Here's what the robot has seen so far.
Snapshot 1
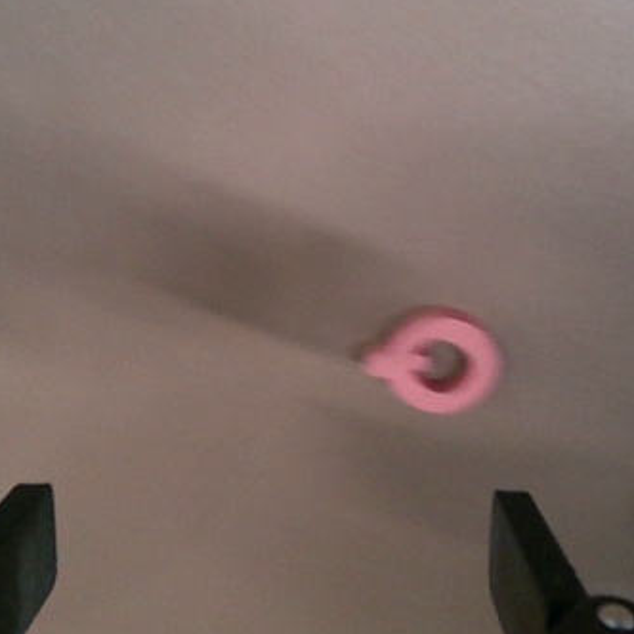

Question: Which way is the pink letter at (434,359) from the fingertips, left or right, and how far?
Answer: 4.5 centimetres right.

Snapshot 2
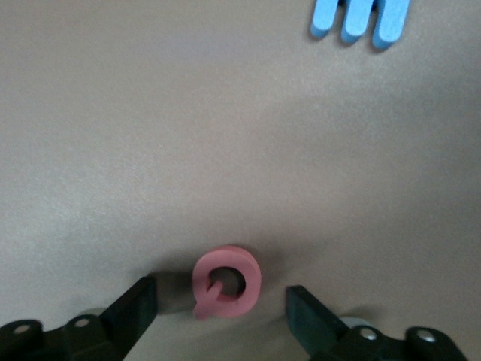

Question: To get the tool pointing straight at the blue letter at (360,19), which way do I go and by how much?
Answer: 5.9 centimetres right and 13.3 centimetres up.

